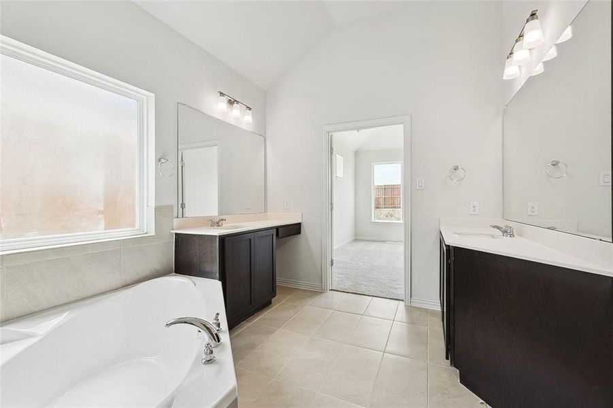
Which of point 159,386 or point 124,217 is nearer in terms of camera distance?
point 159,386

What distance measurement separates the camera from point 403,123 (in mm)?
2811

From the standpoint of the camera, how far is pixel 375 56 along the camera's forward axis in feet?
9.69

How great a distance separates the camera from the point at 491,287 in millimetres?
1386

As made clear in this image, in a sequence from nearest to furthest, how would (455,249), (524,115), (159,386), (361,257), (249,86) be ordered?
(159,386) < (455,249) < (524,115) < (249,86) < (361,257)

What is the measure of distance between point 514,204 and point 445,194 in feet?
1.95

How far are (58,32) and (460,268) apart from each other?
2.82 metres

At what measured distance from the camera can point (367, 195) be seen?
718 cm

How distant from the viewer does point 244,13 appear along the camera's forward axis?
2.46 m

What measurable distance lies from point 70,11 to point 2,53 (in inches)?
18.4

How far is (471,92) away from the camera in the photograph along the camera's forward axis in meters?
2.53

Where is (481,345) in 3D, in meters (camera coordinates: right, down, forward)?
(0.97, 0.78, 1.44)

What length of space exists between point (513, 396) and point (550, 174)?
1.22 m

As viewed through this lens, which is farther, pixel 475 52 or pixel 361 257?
pixel 361 257

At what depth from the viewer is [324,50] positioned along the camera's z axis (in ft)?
10.5

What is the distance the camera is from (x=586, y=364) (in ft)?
3.16

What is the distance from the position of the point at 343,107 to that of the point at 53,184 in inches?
107

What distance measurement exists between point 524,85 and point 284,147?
2435 mm

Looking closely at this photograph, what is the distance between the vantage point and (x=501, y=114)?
2436mm

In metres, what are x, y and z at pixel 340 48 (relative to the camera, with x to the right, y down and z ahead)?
(0.41, -1.87, 3.13)

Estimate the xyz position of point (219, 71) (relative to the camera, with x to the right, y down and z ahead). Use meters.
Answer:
(-0.94, -1.43, 2.81)

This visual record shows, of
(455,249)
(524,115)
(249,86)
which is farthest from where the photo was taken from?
(249,86)

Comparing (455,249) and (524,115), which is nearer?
(455,249)
